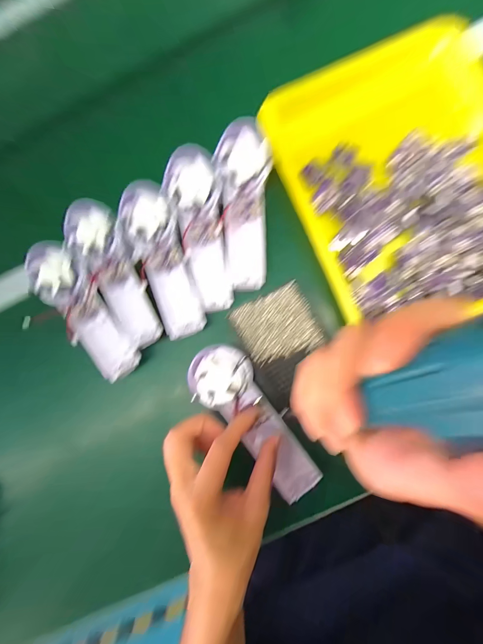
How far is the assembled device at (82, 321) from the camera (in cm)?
30.7
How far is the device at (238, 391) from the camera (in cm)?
27.8
